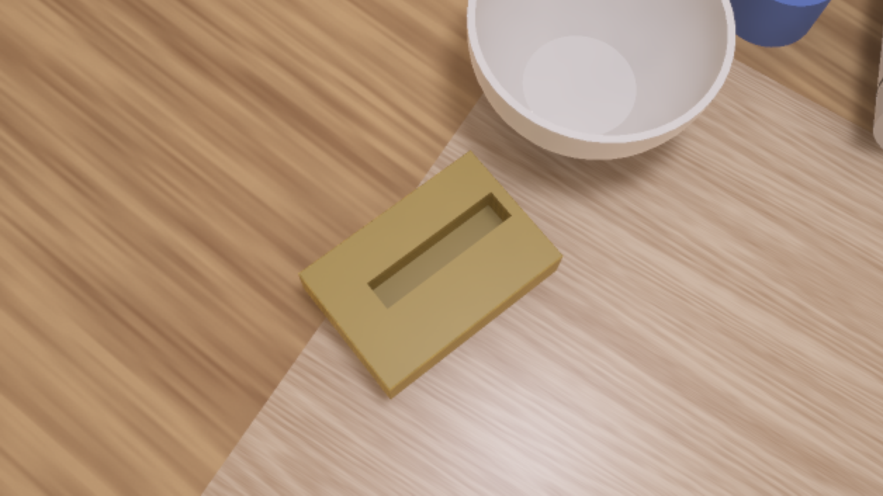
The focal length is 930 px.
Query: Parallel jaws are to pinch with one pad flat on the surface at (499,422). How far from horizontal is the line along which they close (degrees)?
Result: 90 deg
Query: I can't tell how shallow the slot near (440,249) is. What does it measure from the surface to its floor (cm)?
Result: 1.4 cm
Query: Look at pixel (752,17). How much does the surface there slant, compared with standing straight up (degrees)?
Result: 0 deg
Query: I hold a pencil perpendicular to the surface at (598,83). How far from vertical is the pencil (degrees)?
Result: 0 deg
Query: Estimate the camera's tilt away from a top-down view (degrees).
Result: 19 deg
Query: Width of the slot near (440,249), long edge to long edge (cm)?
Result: 1.3 cm
